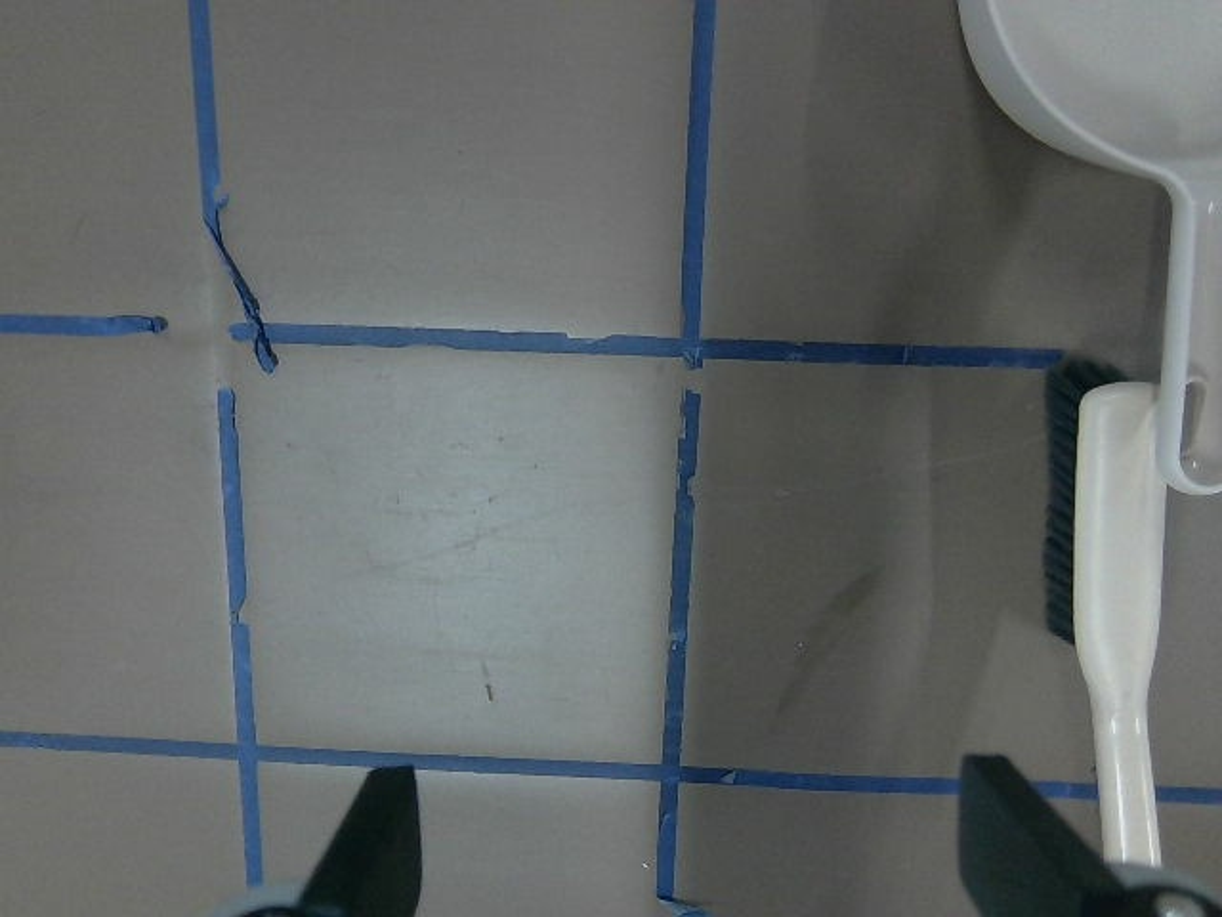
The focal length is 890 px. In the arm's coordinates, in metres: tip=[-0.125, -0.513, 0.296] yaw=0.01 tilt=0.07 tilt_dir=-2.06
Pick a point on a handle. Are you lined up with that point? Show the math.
Handle: at (1121, 491)
Spot straight below the gripper: (663, 471)
Error right in the picture ≈ 0.206 m
Error up in the picture ≈ -0.003 m
Picture right, in the arm's axes = (cos(yaw), sin(yaw)) = (cos(0.01), sin(0.01)) = (1.000, 0.010)
Picture up, in the arm's axes = (-sin(yaw), cos(yaw)) = (-0.010, 1.000)
Move = error right × picture right + error up × picture up = 0.206 × (1.000, 0.010) + (-0.003) × (-0.010, 1.000) = (0.206, -0.001) m
New position = tip + move = (-0.125, -0.513) + (0.206, -0.001) = (0.081, -0.514) m
Distance to move = √(0.206² + (-0.001)²) = 0.206 m
Lined up (within 0.02 m)? 0.206 ≥ 0.02, so no
